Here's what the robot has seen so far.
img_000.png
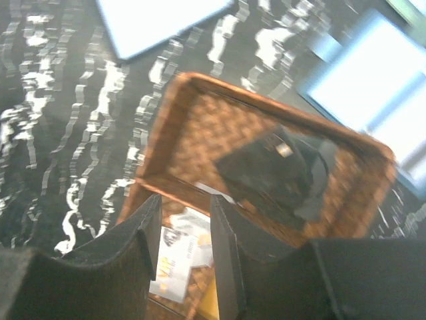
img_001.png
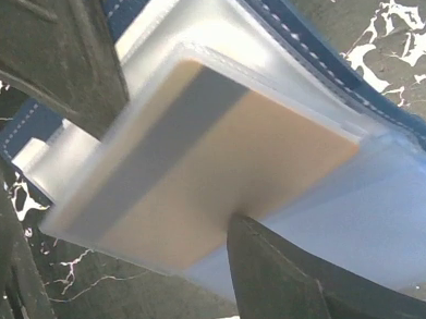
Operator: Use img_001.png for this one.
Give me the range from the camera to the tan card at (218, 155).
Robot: Estimated at 126 mm.
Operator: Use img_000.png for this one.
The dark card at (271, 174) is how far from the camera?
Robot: Roughly 316 mm.
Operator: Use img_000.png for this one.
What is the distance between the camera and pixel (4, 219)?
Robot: 388 mm or so.
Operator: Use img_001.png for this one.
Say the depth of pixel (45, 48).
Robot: I'd say 123 mm.
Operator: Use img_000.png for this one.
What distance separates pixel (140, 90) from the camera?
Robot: Around 342 mm.
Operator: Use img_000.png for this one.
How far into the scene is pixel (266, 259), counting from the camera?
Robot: Pixel (266, 259) sits about 64 mm away.
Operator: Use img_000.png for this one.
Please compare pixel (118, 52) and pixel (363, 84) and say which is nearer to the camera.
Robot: Closer: pixel (363, 84)
